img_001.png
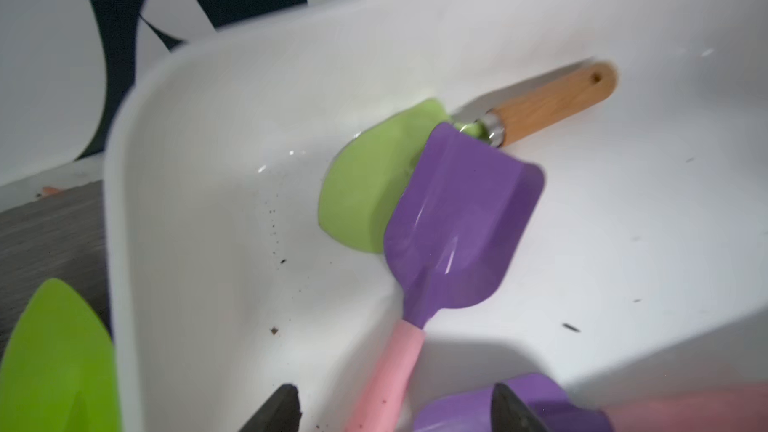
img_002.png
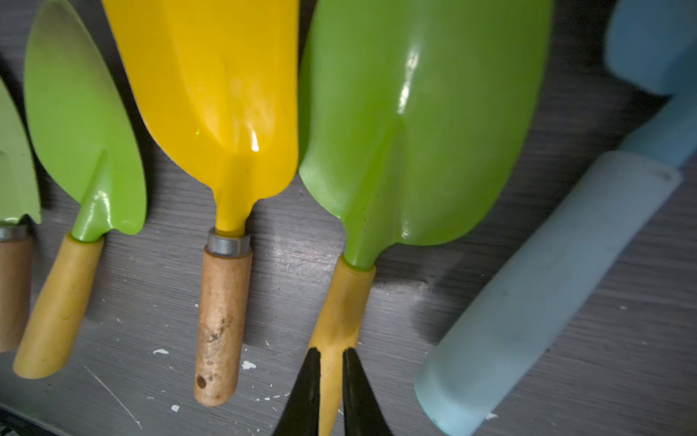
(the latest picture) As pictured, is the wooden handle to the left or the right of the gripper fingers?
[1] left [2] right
1
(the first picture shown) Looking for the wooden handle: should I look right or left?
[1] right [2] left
1
